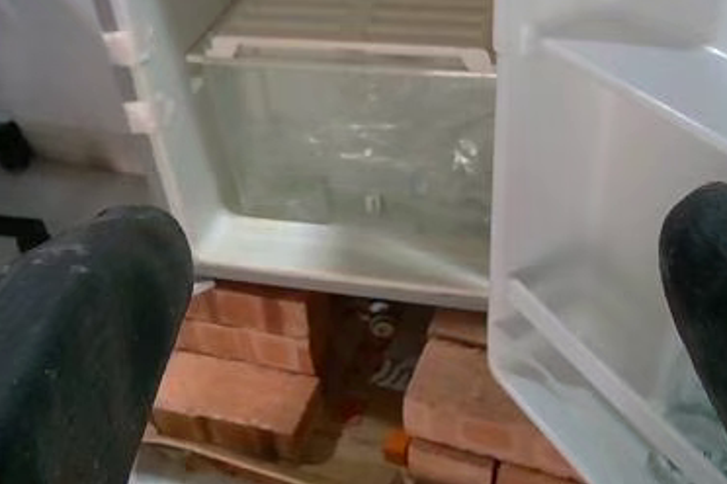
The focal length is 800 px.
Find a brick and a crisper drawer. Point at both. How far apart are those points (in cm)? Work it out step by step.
Brick: pixel (227, 403), depth ≈ 98.5 cm
Crisper drawer: pixel (331, 135), depth ≈ 90.7 cm
Gap in the image plane ≈ 34.9 cm
Depth gap = 98.5 − 90.7 = 7.8 cm
Distance = √(gap in the image plane² + depth gap²) = √(34.9² + 7.8²) = 35.8 cm
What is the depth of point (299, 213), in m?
0.982
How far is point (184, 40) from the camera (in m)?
0.874
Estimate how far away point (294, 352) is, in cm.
99.8
